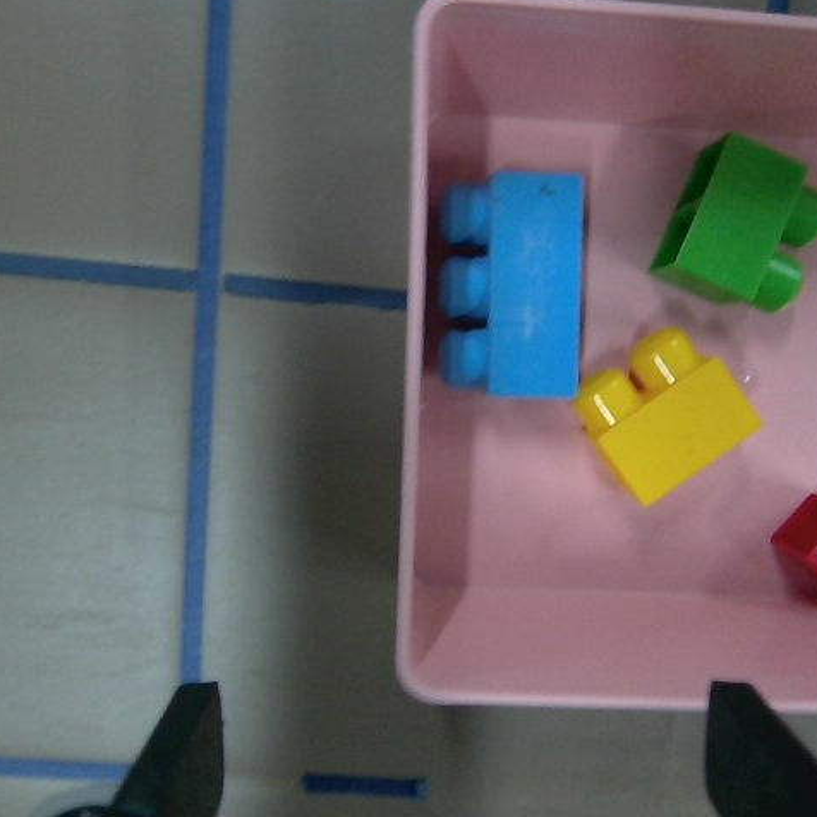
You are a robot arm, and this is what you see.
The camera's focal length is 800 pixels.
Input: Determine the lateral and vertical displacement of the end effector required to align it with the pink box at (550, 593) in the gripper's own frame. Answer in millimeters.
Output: It's 52 millimeters right and 51 millimeters down.
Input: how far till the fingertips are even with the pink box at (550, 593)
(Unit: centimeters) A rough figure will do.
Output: Estimated 20 centimeters.
